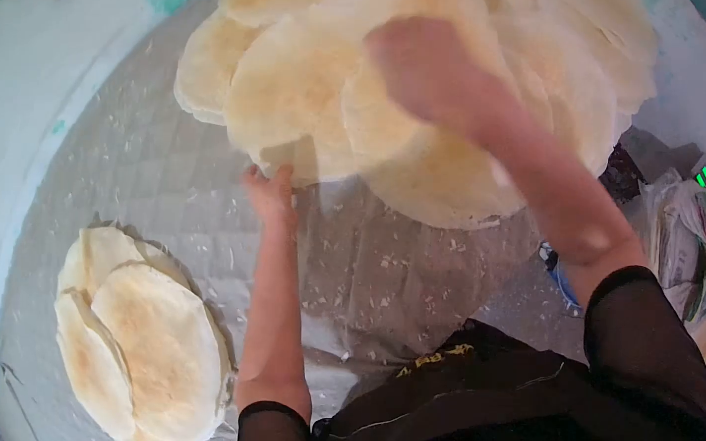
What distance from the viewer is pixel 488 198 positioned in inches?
17.11

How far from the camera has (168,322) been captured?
1.481 ft

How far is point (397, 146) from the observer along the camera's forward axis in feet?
1.516

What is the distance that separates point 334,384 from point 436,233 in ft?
0.955

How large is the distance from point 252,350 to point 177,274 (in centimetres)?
27.7

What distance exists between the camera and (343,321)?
17.65 inches

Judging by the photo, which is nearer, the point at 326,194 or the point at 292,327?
the point at 292,327

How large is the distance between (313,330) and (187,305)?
22.5 centimetres

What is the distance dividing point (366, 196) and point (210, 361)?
0.372 metres

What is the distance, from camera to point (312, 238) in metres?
0.472

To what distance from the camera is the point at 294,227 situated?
0.377 meters

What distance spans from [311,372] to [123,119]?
680 mm

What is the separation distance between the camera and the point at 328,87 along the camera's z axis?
488mm

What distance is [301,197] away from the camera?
480mm

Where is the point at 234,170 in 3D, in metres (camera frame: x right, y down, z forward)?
(-0.207, -0.086, 0.498)

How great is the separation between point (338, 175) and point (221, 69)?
1.091 ft

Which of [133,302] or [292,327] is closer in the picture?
[292,327]

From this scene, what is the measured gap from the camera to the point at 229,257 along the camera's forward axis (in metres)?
0.487

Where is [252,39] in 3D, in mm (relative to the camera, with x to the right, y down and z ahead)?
(-204, -363, 510)

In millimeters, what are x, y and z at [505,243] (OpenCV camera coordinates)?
(238, 38, 436)
